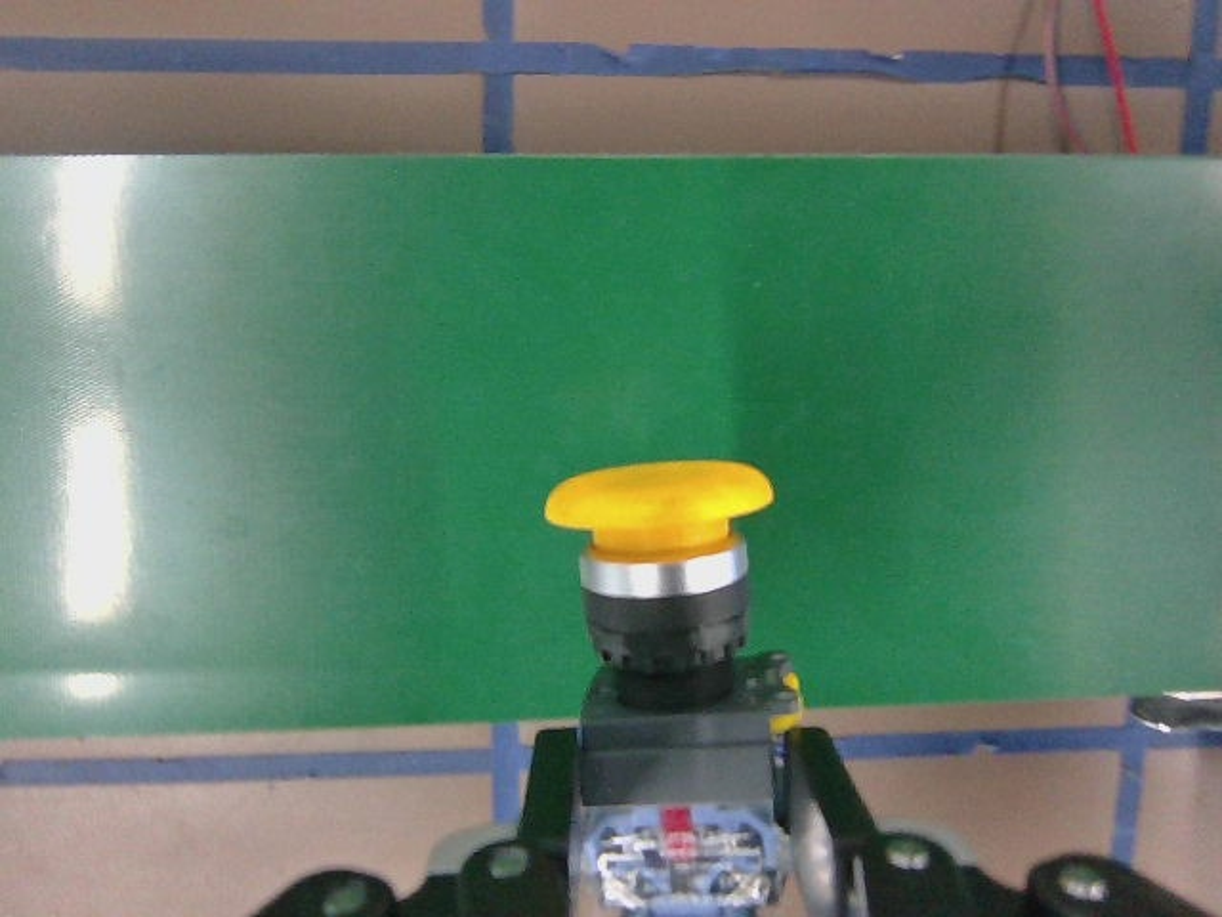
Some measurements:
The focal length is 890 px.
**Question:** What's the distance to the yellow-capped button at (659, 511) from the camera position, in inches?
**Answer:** Roughly 5.9 inches.

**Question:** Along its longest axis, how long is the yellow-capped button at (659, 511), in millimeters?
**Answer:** It comes to about 39 millimeters.

